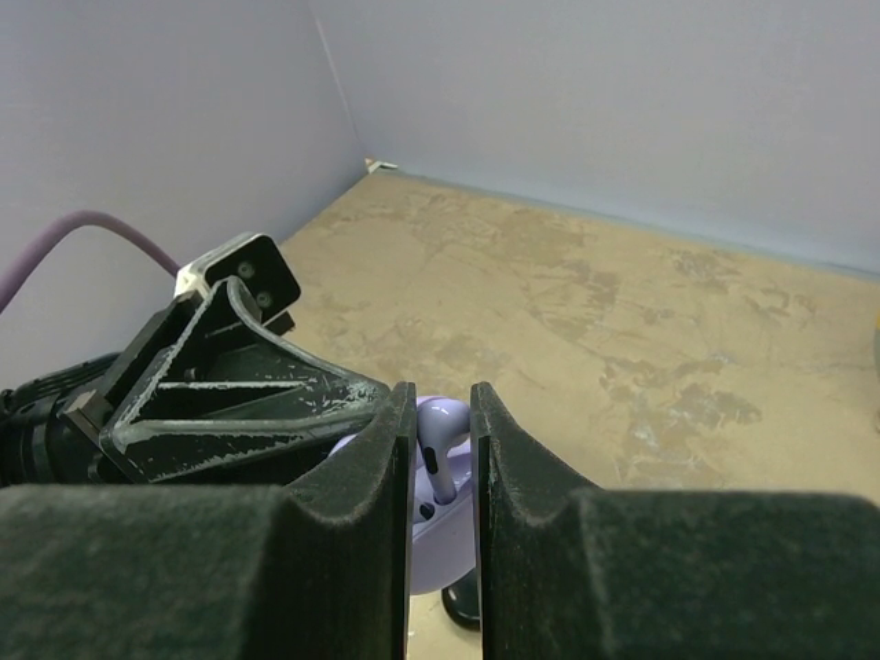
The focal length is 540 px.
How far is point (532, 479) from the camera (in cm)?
8.2
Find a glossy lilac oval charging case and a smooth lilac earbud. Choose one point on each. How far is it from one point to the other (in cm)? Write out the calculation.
Glossy lilac oval charging case: pixel (444, 556), depth ≈ 15.1 cm
Smooth lilac earbud: pixel (444, 418), depth ≈ 14.2 cm
Gap across the image ≈ 4.0 cm
Depth gap = 15.1 − 14.2 = 0.9 cm
Straight-line distance = √(gap across the image² + depth gap²) = √(4.0² + 0.9²) = 4.1 cm
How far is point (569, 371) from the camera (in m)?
0.48
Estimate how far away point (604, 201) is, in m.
0.64
